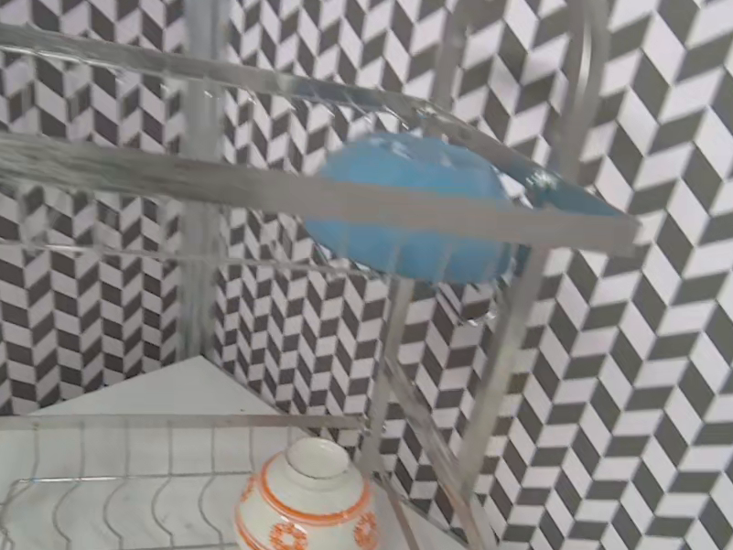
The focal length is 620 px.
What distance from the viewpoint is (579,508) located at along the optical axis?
47.7 cm

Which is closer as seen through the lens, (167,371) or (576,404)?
(576,404)

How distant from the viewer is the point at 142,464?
1.815 feet

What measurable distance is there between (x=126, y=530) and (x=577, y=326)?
0.38 meters

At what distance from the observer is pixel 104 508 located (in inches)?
19.22

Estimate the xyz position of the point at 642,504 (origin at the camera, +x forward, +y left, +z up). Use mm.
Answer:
(447, -201, -159)

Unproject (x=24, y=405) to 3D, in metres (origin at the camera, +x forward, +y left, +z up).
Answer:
(0.629, 0.372, -0.134)

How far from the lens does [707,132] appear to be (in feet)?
1.29

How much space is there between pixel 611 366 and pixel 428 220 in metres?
0.29

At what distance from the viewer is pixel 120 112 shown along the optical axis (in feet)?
1.93

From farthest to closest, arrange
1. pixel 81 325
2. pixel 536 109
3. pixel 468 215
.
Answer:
pixel 81 325 → pixel 536 109 → pixel 468 215

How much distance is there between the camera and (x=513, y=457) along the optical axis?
1.671 ft

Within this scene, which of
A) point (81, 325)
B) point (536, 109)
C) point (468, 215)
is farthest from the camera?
point (81, 325)

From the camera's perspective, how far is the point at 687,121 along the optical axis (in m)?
0.40

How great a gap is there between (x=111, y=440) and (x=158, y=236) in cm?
21.7

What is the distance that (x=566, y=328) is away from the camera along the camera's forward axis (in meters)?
0.47

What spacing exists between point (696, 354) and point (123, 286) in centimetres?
55.5

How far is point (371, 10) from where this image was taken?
531 millimetres

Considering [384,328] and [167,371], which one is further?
[167,371]

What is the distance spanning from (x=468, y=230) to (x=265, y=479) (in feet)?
0.91

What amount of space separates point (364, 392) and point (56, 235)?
333 millimetres

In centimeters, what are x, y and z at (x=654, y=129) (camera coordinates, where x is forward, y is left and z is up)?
(41.3, -17.7, 8.0)
